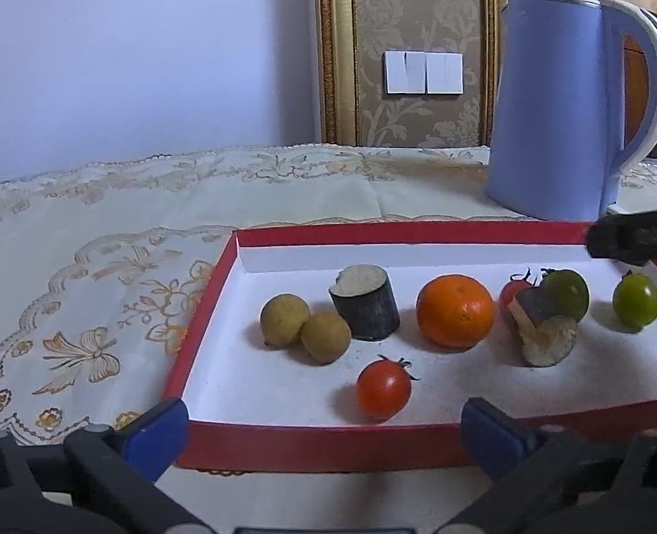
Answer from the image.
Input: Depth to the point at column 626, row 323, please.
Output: Approx. 26.0 centimetres
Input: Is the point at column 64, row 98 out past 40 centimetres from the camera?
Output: Yes
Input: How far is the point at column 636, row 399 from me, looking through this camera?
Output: Approx. 20.8 centimetres
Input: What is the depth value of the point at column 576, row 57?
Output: Approx. 35.9 centimetres
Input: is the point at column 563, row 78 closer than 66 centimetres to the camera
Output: Yes
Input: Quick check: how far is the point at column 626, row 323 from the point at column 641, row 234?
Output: Approx. 13.2 centimetres
